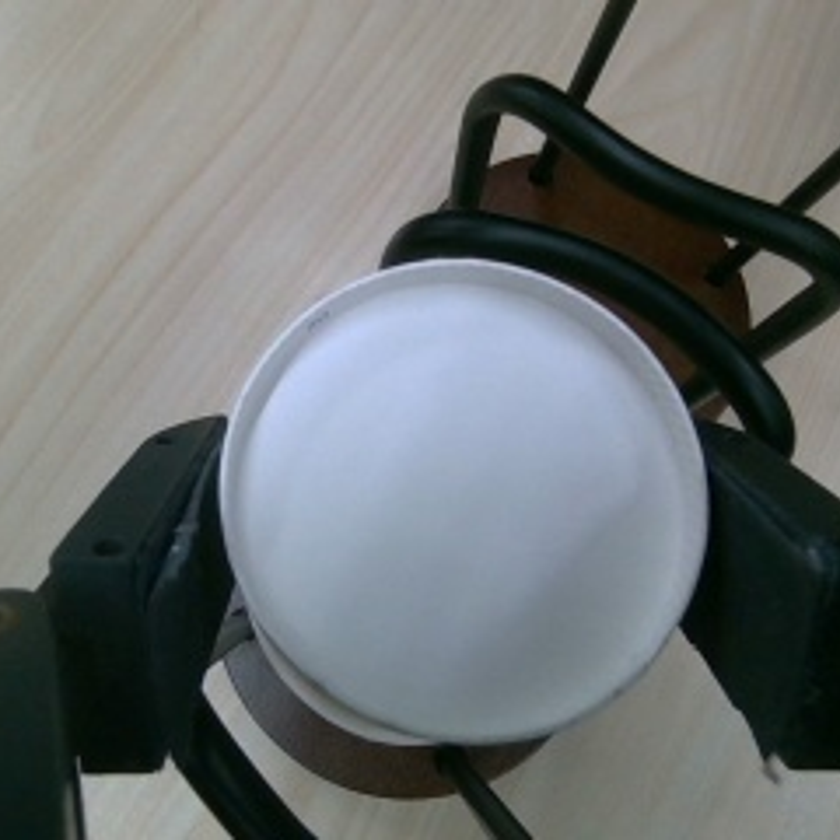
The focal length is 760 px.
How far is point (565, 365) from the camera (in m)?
0.083
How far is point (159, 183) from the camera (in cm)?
25.2
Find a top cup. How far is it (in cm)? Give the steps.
Pixel: (453, 435)
Edges: (354, 283), (570, 715)
Span in the image = √((570 - 354)² + (715 - 283)²) = 483 px
Physical span ≈ 5.0 cm
Depth = focal length · physical span / span in the image = 760 · 5.0 / 483 = 7.9 cm
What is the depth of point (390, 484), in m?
0.081
